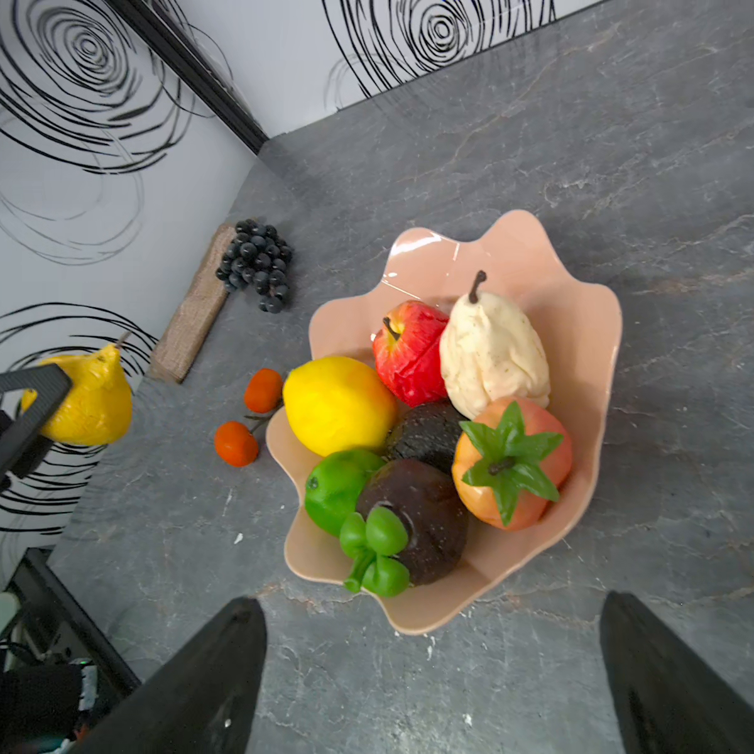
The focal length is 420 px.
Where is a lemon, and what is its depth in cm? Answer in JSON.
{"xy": [341, 409], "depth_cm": 27.7}
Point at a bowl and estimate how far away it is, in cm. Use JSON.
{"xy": [433, 265], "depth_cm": 33.2}
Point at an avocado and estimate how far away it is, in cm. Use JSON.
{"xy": [425, 435], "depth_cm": 25.2}
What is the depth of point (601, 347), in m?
0.219
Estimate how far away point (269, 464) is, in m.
0.413
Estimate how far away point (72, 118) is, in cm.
61.2
